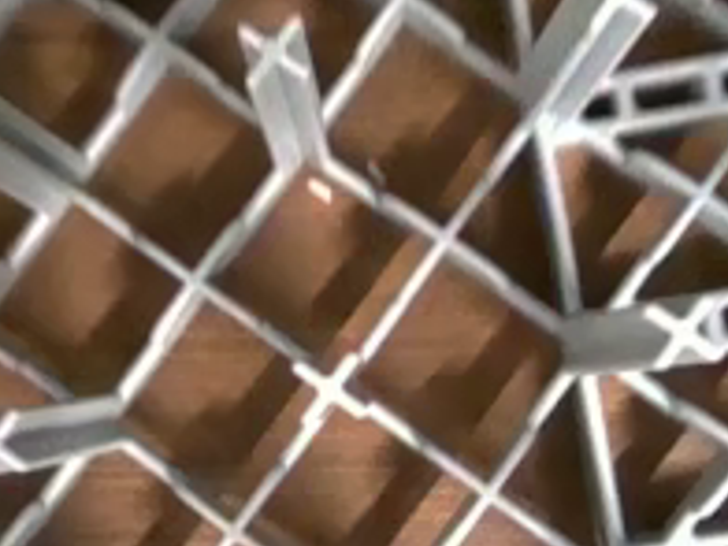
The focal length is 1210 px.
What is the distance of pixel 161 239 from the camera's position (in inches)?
11.12

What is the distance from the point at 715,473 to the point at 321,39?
0.132 meters

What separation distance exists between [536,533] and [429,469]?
2.7cm

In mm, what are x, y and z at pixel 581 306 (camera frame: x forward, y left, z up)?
(276, -48, -7)

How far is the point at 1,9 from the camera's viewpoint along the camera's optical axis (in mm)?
285

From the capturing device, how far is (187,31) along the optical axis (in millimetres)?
287

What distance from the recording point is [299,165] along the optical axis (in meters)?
0.284

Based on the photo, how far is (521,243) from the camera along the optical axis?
0.280m

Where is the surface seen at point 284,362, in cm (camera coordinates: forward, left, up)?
(27.9, 1.9, -2.1)

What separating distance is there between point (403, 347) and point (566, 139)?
0.196 ft

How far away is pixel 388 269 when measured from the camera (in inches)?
11.08

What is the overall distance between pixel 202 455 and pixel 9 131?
89 millimetres

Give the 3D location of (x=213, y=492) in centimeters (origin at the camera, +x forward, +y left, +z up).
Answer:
(27.6, 3.5, -5.0)

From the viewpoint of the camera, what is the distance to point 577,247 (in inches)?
10.99

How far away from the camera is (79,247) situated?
0.929 ft

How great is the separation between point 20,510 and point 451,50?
0.147 metres

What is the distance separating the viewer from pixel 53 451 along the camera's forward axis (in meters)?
0.265
